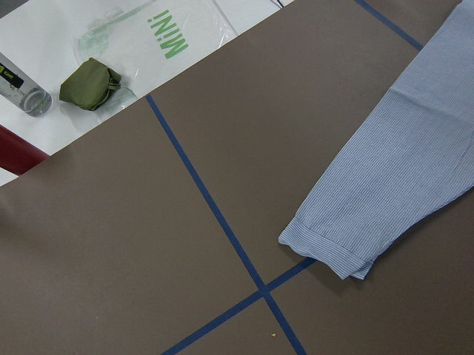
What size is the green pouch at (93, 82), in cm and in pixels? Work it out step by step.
Physical span ≈ 10.7 cm
Edge pixels: (73, 103), (108, 68)
Apparent span = √((108 − 73)² + (103 − 68)²) = 49 px
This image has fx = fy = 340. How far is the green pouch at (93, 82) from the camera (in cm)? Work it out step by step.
Depth = focal length × physical span / apparent span = 340 × 10.7 / 49 = 74.2 cm
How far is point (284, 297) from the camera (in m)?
0.430
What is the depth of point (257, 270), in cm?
45.1
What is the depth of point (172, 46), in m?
0.792
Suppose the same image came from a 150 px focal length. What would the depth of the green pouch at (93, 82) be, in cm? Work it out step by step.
Depth = focal length × physical span / apparent span = 150 × 10.7 / 49 = 32.8 cm
